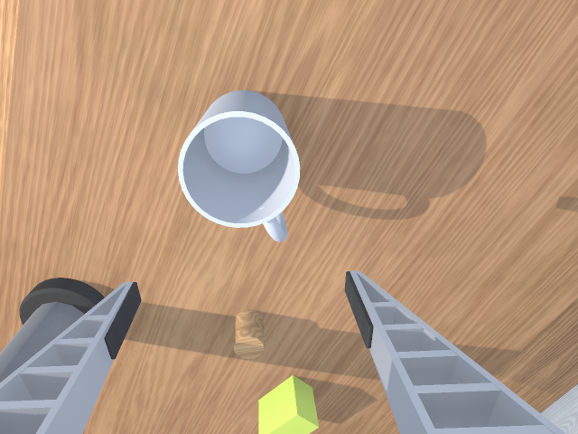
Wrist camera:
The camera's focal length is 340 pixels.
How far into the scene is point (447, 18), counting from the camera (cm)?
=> Its depth is about 26.2 centimetres.
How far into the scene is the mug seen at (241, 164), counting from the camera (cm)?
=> Its depth is about 29.1 centimetres.
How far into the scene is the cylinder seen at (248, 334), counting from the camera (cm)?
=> Its depth is about 33.7 centimetres.
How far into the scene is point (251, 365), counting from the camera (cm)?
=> Its depth is about 40.9 centimetres.
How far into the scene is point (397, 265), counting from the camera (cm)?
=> Its depth is about 36.0 centimetres.
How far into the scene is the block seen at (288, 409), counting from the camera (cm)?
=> Its depth is about 39.2 centimetres.
